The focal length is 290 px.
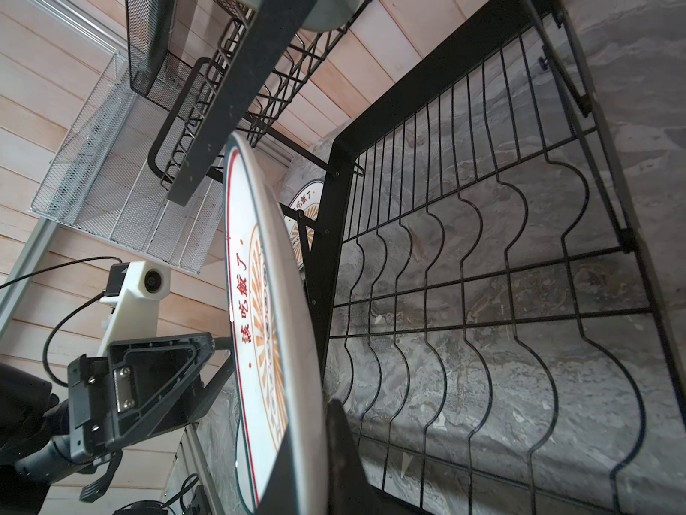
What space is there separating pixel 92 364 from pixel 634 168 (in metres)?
0.404

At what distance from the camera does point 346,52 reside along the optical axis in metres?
0.503

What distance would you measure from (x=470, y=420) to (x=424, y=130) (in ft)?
1.077

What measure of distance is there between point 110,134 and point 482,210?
2.238ft

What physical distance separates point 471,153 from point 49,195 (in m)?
0.703

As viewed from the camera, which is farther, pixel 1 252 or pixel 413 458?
pixel 1 252

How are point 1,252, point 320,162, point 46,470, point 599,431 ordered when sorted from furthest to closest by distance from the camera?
point 1,252
point 320,162
point 46,470
point 599,431

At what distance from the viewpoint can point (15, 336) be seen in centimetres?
51.6

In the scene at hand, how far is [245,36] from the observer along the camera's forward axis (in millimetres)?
127

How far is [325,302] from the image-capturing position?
0.366m

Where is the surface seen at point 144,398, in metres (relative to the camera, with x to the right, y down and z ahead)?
(-0.144, 0.095, 0.196)

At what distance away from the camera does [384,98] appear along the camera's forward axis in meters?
0.380

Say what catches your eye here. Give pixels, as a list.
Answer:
- upright sunburst plate [262, 290]

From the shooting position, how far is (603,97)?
0.811 ft

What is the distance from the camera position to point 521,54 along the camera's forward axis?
32.1 centimetres

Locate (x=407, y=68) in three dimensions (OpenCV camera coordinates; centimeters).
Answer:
(10.8, -30.2, 50.0)

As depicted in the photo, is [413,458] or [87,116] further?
[87,116]

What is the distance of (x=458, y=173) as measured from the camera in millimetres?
329
